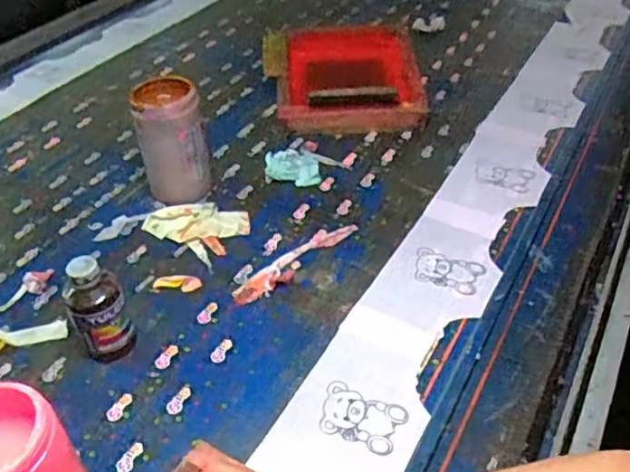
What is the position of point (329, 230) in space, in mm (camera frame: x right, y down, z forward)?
(19, -8, 845)

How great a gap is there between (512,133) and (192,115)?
0.530 m

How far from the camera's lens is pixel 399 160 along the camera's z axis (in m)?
0.968

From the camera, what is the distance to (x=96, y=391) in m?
0.656

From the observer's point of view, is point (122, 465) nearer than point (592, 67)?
Yes

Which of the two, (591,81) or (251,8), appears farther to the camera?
(251,8)

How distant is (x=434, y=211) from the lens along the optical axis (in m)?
0.864

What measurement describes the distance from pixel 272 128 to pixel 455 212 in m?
0.344

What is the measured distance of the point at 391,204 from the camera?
88.6 cm

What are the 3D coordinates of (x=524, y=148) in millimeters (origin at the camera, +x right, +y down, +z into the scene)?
(333, -139, 978)

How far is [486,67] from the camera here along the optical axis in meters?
1.198

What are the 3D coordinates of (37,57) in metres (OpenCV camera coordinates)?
(-0.597, -0.385, 1.282)

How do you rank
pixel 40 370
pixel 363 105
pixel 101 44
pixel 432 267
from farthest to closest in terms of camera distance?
pixel 101 44 → pixel 363 105 → pixel 432 267 → pixel 40 370

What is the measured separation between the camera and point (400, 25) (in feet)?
4.364

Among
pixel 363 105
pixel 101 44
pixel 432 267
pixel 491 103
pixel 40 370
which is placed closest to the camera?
pixel 40 370

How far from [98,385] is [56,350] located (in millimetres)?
78

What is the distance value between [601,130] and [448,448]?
26.74 inches

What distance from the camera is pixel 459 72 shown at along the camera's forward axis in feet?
3.857

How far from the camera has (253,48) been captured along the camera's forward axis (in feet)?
4.181

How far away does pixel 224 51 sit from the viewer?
1.272m

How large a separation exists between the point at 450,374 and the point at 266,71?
62.9cm

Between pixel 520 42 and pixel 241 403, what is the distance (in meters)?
1.017
